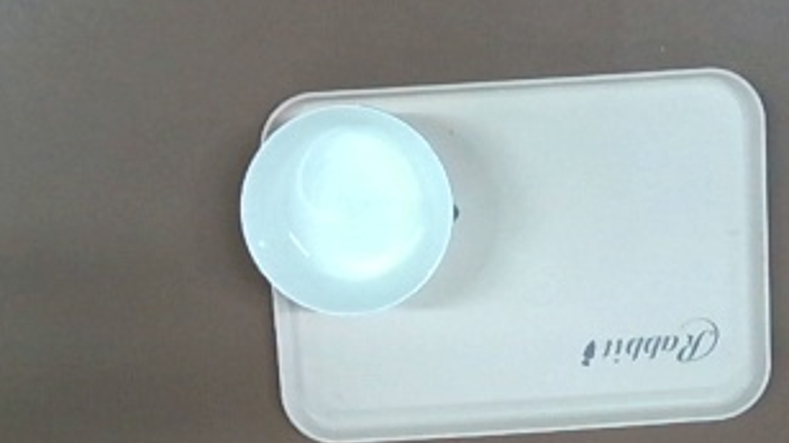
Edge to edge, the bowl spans 11.8 cm.
